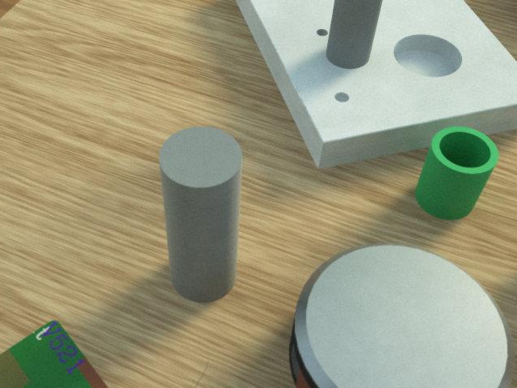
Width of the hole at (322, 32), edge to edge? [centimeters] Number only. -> 0.7
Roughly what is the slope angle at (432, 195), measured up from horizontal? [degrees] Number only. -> 89
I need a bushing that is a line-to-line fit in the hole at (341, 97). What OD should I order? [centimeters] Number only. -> 0.8
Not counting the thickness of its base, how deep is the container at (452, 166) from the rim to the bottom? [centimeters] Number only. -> 3.3
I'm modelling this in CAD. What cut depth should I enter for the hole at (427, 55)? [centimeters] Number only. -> 1.1
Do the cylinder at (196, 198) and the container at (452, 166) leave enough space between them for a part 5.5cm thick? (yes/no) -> Yes.
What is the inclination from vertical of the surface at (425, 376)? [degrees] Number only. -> 90
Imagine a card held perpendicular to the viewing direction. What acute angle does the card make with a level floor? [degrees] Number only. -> 40
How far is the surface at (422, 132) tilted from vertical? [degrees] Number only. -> 0
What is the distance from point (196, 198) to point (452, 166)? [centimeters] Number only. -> 13.6
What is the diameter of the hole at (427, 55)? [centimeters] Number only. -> 3.9
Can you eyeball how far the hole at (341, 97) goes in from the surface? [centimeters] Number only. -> 0.3
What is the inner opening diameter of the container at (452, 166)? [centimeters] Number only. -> 2.4
